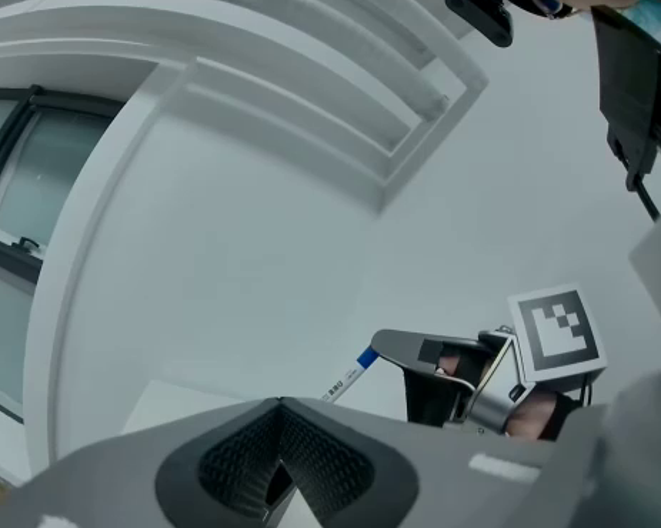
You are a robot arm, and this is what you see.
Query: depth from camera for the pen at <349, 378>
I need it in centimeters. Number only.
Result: 20.7
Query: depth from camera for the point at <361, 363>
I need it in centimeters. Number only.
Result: 20.9
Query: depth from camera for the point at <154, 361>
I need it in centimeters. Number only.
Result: 43.2
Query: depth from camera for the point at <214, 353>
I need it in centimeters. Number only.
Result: 52.5
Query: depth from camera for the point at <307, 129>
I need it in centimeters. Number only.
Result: 80.0
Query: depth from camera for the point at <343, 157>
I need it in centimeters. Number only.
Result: 86.6
